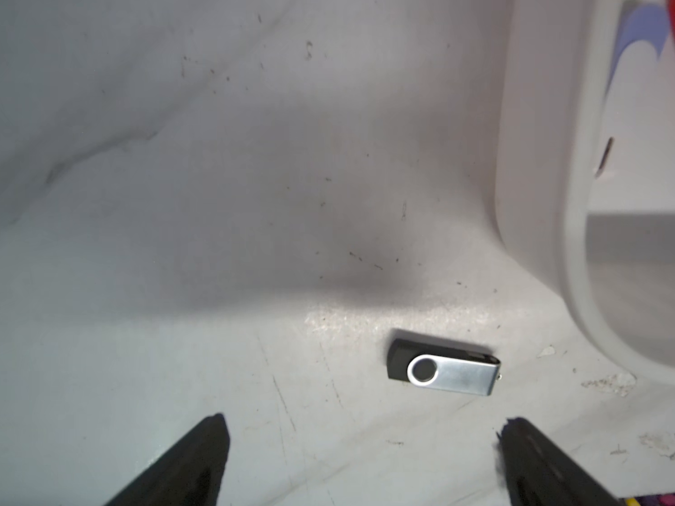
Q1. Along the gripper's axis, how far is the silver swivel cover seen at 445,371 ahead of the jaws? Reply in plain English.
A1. Projected onto the approach axis, the distance from the fingertips to the silver swivel cover seen at 445,371 comes to 4.5 centimetres.

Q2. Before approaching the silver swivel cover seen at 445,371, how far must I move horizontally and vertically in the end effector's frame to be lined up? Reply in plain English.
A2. The in-plane displacement from the gripper axis to the silver swivel cover seen at 445,371 amounts to 3.5 centimetres to the right and 2.1 centimetres down.

